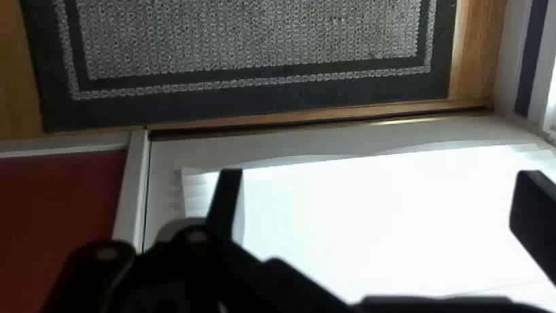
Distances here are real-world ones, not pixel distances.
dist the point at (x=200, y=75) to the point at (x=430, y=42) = 420 millimeters
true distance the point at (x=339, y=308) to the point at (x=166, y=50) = 778 millimeters
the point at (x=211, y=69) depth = 840 millimeters
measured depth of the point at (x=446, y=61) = 921 millimeters
